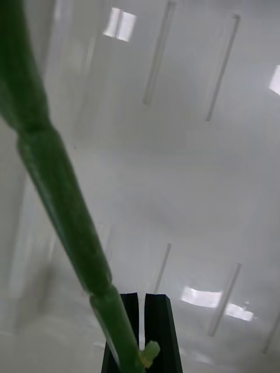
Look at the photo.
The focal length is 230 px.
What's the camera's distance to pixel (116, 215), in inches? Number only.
7.9
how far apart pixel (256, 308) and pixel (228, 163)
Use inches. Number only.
5.1
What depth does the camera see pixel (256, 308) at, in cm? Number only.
19.9
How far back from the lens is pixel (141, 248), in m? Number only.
0.203
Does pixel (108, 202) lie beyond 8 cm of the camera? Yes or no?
Yes
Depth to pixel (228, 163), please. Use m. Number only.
0.183
